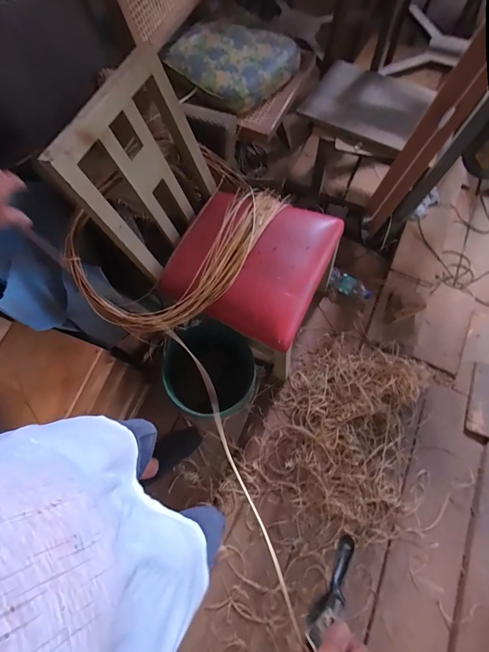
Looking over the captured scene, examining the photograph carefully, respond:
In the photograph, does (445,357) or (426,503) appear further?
(445,357)

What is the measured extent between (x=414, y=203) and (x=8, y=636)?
156.8 cm

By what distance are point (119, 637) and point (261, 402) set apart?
3.240 feet

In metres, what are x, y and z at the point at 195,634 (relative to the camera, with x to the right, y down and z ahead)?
(-0.153, 0.967, 1.036)

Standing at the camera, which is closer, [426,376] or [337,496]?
[337,496]

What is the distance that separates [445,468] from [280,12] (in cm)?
206.7

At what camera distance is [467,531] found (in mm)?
1125

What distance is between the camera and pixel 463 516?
3.730 feet

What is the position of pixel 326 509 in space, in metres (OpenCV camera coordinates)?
(0.289, 0.645, 1.162)

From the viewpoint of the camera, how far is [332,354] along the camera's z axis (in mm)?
1304

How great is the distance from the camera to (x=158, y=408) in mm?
1236

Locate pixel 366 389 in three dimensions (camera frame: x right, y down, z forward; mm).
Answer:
(459, 241, 1249)

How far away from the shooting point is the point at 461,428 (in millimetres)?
1273

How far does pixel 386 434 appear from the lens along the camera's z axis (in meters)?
1.241

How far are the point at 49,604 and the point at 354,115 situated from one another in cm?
154.3

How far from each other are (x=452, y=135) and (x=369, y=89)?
45.9 centimetres

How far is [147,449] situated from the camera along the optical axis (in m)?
0.774

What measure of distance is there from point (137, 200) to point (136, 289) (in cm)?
26.8

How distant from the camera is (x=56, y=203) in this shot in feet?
3.791

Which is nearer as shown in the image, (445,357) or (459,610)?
(459,610)

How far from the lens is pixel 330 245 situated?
104.6 centimetres

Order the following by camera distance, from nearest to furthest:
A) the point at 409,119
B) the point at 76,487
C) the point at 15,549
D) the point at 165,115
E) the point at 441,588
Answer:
the point at 15,549 → the point at 76,487 → the point at 165,115 → the point at 441,588 → the point at 409,119

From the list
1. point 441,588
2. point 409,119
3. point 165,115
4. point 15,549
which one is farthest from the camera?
point 409,119
